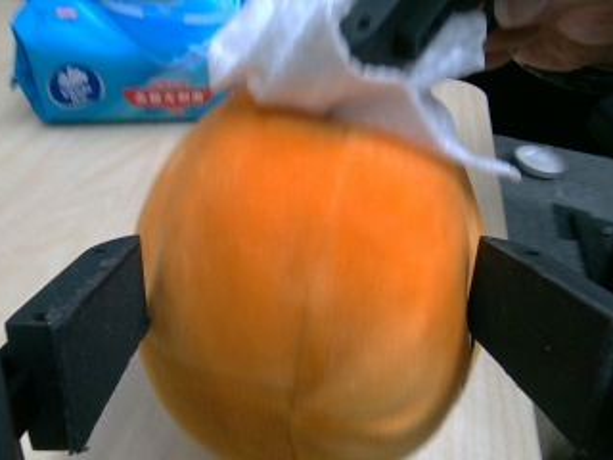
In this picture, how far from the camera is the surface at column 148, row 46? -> approx. 265 millimetres
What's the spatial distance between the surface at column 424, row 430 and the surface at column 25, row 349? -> approx. 76 millimetres
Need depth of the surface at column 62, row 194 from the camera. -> approx. 235 millimetres
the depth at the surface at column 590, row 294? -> approx. 73 millimetres
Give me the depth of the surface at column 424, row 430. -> approx. 88 millimetres
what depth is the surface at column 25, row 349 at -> approx. 58 millimetres
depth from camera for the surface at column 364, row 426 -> approx. 94 millimetres
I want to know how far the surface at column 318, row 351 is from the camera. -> approx. 85 millimetres
